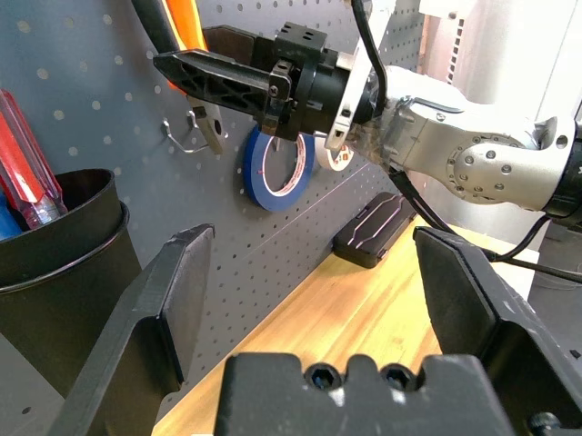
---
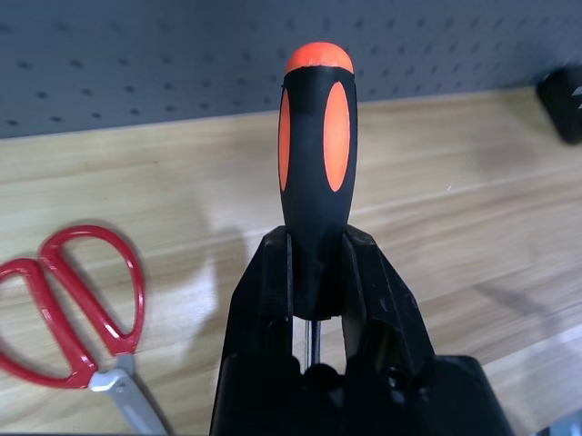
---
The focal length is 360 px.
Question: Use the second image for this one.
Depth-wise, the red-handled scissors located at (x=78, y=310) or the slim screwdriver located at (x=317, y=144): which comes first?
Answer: The slim screwdriver is in front.

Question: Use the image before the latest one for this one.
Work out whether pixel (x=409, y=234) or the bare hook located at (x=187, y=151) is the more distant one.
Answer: Pixel (x=409, y=234) is further.

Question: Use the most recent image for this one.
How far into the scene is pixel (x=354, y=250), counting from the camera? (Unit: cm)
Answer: 10.4 cm from the camera.

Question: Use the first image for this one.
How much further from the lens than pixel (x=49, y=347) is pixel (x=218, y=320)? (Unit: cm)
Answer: 24.6 cm, approximately.

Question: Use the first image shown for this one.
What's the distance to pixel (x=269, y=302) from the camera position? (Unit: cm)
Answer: Roughly 49.3 cm.

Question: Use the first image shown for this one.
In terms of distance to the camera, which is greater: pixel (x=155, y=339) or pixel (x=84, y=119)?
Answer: It would be pixel (x=84, y=119).

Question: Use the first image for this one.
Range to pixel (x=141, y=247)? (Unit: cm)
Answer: 30.3 cm.

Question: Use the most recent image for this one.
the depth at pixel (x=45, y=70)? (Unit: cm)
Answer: I'd say 19.4 cm.

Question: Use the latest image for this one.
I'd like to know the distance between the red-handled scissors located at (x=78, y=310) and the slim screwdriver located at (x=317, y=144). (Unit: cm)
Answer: Looks like 19.0 cm.

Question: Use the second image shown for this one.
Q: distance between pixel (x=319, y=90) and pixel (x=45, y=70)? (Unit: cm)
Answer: Looks like 17.1 cm.

